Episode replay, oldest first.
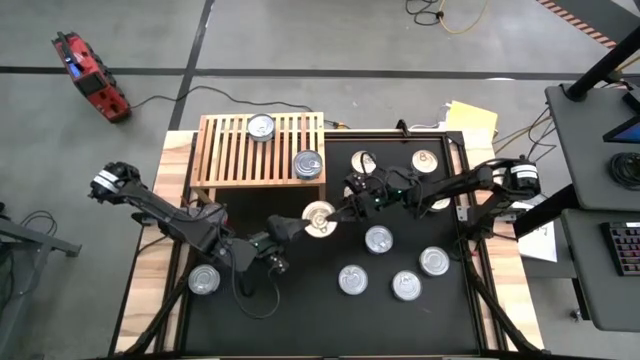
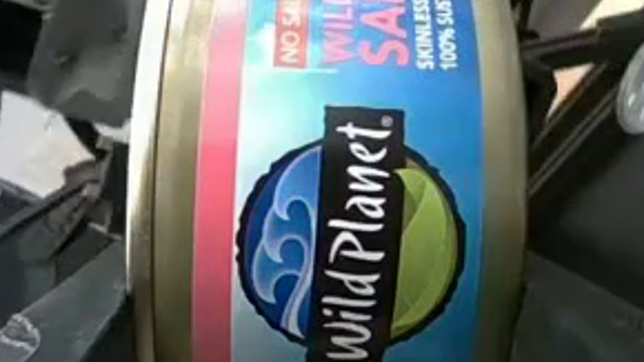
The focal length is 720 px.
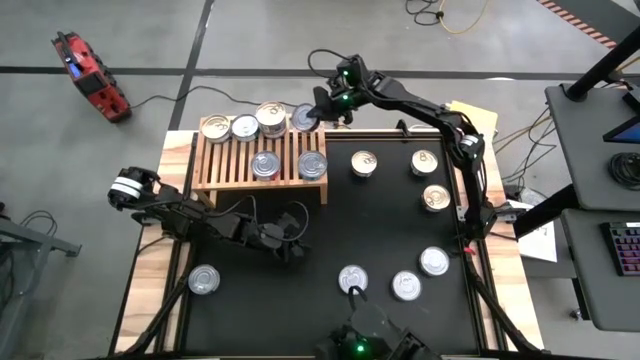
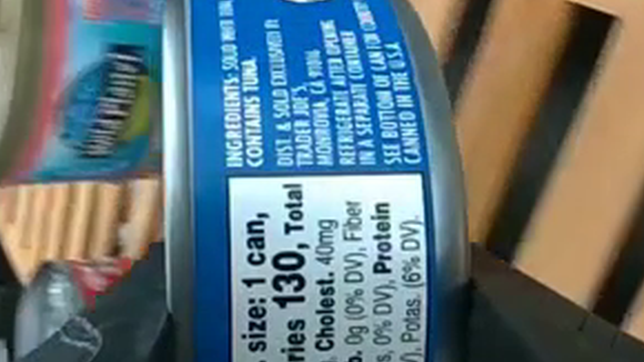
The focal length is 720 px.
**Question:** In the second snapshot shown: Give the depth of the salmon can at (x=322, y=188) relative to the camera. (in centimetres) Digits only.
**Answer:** 7.9

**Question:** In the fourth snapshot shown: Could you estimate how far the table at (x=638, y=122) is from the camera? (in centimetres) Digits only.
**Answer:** 13.3

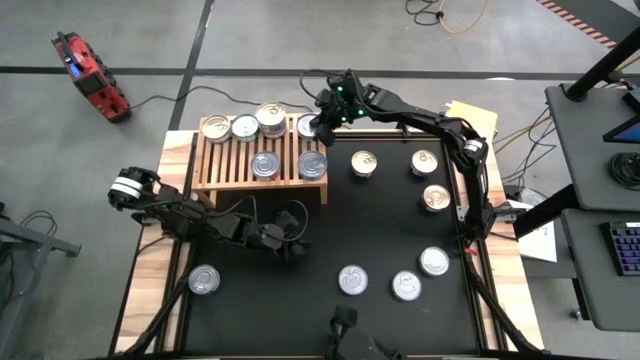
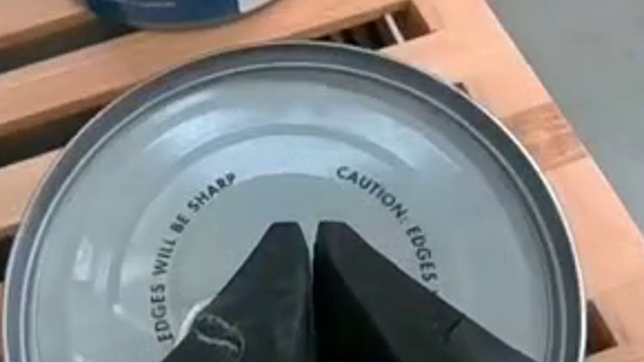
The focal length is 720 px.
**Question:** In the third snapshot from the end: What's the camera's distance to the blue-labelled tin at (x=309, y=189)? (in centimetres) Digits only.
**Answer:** 8.3

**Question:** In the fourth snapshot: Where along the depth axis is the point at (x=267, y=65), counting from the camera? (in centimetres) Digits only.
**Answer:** 8.9

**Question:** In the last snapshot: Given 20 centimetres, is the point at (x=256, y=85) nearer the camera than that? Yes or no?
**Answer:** yes

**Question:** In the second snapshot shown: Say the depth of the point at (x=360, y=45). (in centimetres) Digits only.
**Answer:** 8.1

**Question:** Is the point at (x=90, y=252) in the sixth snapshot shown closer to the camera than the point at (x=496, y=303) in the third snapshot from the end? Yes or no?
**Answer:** no

